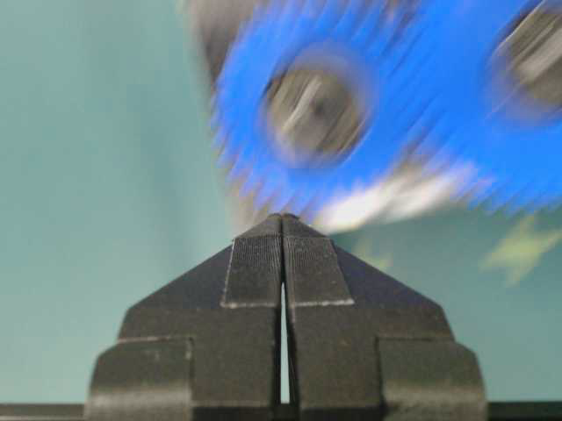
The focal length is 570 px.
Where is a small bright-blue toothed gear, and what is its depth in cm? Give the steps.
Location: (307, 186)
Endpoints: (216, 107), (421, 107)
Apparent size = 421 − 216 = 205 px
Real size ≈ 6.7 cm
Distance = focal length × real size / apparent size = 570 × 6.7 / 205 = 18.6 cm
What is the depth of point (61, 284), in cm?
28.6
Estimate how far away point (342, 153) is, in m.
0.190
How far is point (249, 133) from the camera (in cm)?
19.2
